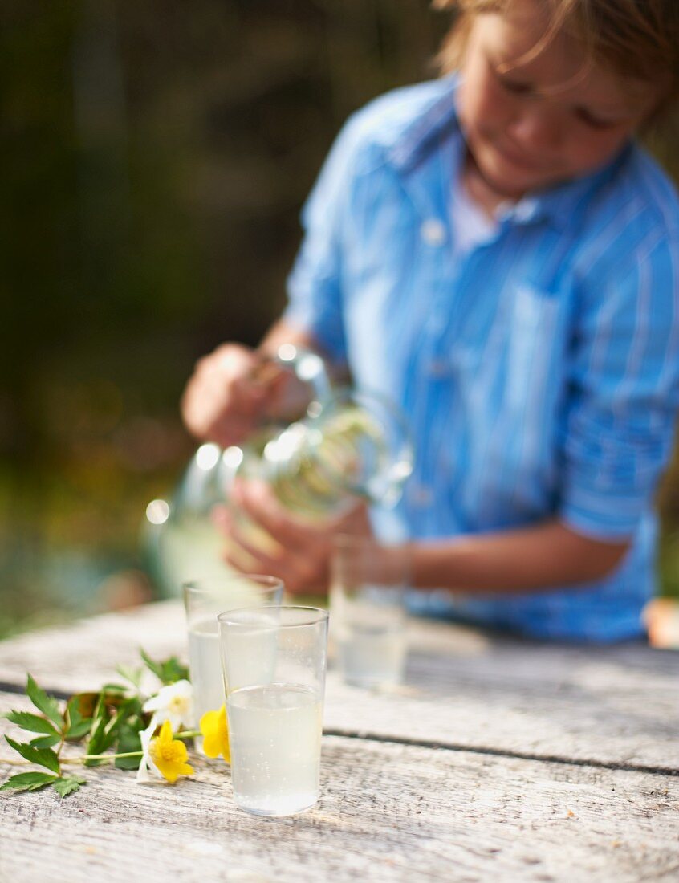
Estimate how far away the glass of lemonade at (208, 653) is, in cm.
102.4
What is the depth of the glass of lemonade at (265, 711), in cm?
85.0
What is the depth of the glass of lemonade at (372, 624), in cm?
129.1
